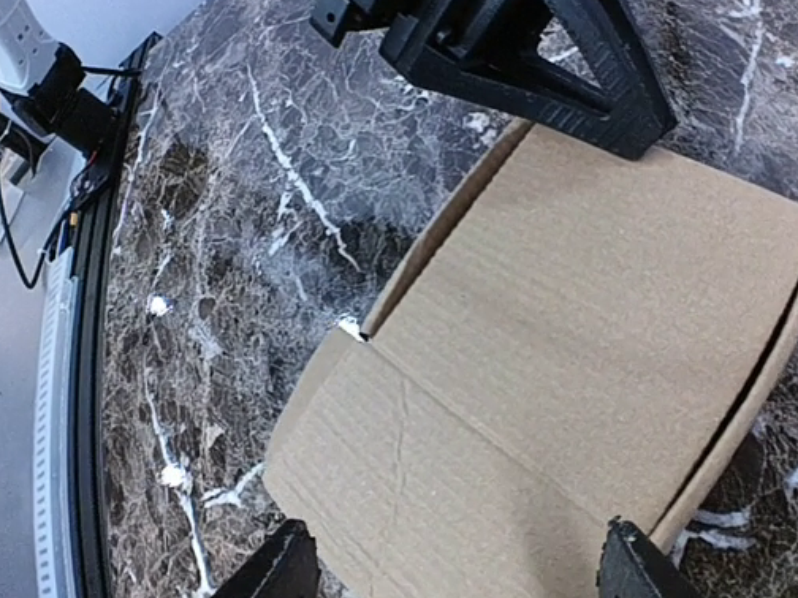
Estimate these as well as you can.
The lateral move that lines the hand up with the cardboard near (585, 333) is 3.3 cm to the right.
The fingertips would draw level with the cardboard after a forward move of 5.8 cm.
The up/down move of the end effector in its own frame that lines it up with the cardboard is 1.3 cm up.
